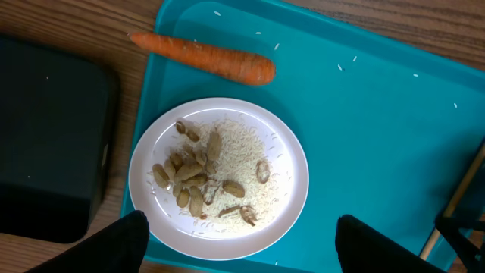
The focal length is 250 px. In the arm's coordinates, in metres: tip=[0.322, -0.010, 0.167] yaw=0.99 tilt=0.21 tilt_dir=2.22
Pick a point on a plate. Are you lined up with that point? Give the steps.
Plate: at (180, 231)
Spot straight below the gripper: (231, 128)
Offset right in the picture ~ -0.059 m
Offset up in the picture ~ -0.123 m
Picture right, in the arm's axes = (cos(yaw), sin(yaw)) = (cos(0.99), sin(0.99)) = (0.549, 0.836)
Picture up, in the arm's axes = (-sin(yaw), cos(yaw)) = (-0.836, 0.549)
Move = offset right * picture right + offset up * picture up = -0.059 * (0.549, 0.836) + (-0.123) * (-0.836, 0.549) = (0.070, -0.117) m
New position = tip + move = (0.322, -0.010) + (0.070, -0.117) = (0.392, -0.127) m
Distance to move = sqrt(0.070**2 + (-0.117)**2) = 0.136 m
Lined up (within 0.02 m)? 0.136 >= 0.02, so no
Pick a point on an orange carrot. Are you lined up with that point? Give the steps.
Orange carrot: at (248, 68)
Spot straight below the gripper: (231, 128)
Offset right in the picture ~ 0.015 m
Offset up in the picture ~ 0.060 m
Picture right, in the arm's axes = (cos(yaw), sin(yaw)) = (cos(0.99), sin(0.99)) = (0.549, 0.836)
Picture up, in the arm's axes = (-sin(yaw), cos(yaw)) = (-0.836, 0.549)
Move = offset right * picture right + offset up * picture up = 0.015 * (0.549, 0.836) + 0.060 * (-0.836, 0.549) = (-0.042, 0.045) m
New position = tip + move = (0.322, -0.010) + (-0.042, 0.045) = (0.280, 0.035) m
Distance to move = sqrt((-0.042)**2 + 0.045**2) = 0.062 m
Lined up (within 0.02 m)? 0.062 >= 0.02, so no
